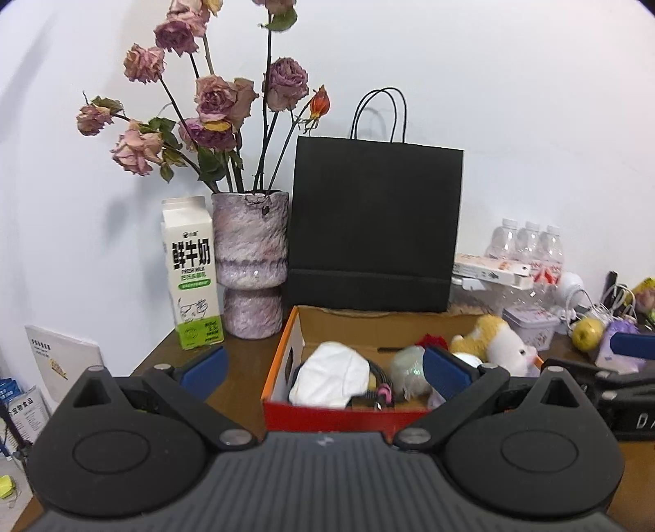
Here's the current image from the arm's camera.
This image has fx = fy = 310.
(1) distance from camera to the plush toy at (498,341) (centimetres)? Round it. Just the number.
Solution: 35
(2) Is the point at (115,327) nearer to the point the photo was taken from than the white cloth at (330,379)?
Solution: no
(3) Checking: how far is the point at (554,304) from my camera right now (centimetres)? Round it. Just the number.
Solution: 54
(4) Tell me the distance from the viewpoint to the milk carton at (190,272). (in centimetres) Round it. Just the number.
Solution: 42
